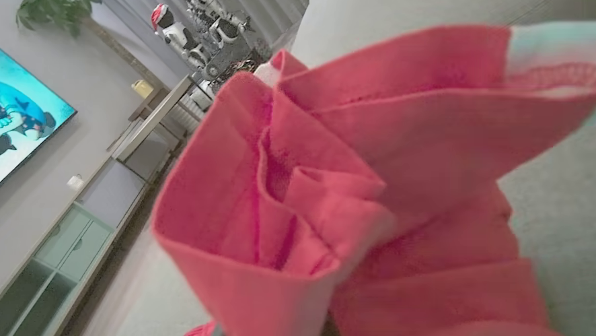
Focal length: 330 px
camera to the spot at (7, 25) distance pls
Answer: 8.5 feet
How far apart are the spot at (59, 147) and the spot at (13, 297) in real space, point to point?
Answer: 4.1 feet
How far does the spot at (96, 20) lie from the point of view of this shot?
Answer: 10.2 feet
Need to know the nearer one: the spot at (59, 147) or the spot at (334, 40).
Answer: The spot at (334, 40)
